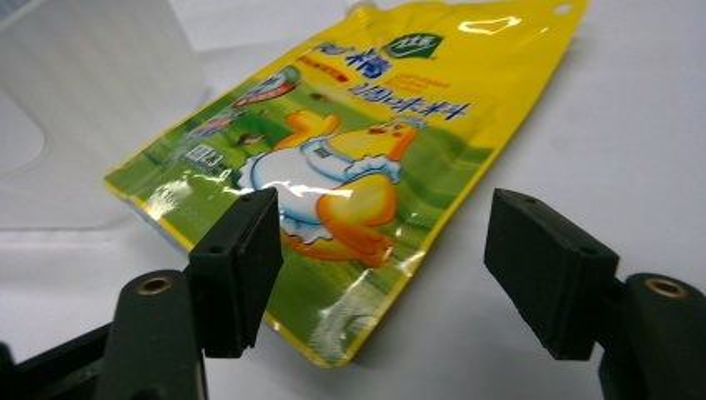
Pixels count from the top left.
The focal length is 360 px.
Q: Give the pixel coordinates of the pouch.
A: (350, 159)
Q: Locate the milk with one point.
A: The camera can't see the milk from here.
